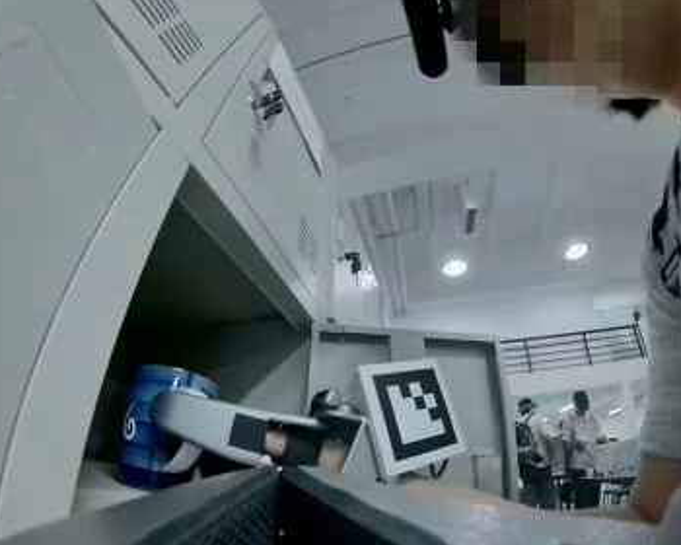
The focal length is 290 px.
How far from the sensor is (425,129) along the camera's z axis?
5.828 feet

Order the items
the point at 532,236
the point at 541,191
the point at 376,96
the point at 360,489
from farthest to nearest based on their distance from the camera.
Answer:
the point at 532,236 > the point at 541,191 > the point at 376,96 > the point at 360,489

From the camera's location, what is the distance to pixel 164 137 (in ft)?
0.533

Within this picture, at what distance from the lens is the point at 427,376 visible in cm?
18.2

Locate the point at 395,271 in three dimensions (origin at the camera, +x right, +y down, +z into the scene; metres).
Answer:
(1.165, -0.033, 6.296)

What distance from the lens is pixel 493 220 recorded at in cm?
476.8

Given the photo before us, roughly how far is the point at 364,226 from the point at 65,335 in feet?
17.803

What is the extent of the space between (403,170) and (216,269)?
1.735 metres

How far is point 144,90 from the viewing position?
0.150 m

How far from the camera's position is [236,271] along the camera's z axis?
31.1cm

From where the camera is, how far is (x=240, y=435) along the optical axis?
13.4 cm

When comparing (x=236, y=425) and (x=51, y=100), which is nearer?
(x=51, y=100)

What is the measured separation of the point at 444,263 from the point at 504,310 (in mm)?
1748

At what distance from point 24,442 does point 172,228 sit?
0.219 meters

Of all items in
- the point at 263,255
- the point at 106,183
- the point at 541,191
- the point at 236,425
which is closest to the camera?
the point at 106,183

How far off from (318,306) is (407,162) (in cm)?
163.7

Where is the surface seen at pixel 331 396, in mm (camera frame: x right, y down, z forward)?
(-5, 91, 204)

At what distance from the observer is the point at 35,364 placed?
0.217 feet

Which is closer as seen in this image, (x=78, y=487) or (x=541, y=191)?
(x=78, y=487)

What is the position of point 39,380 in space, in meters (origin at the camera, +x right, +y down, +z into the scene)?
(-0.106, 0.034, 0.066)

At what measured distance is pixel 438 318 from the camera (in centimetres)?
648.1

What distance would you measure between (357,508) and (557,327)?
23.964 ft
